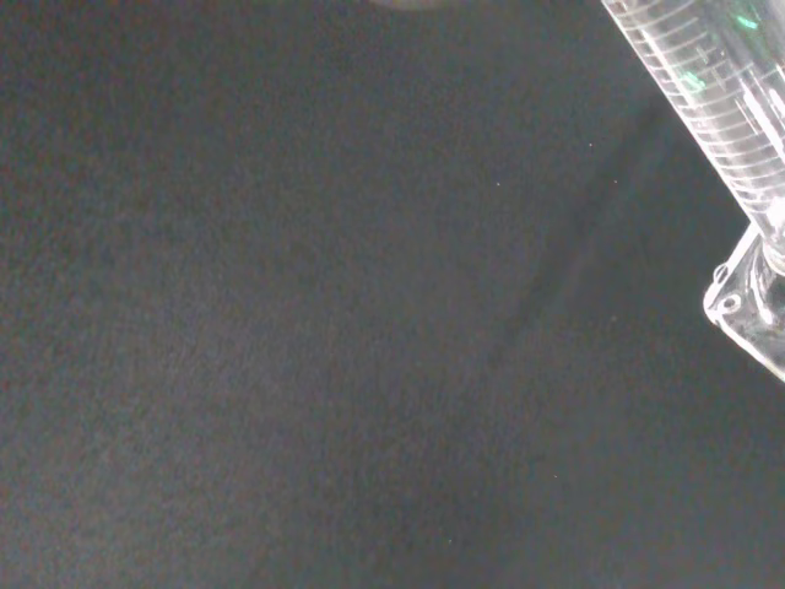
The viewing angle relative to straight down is 25 deg.
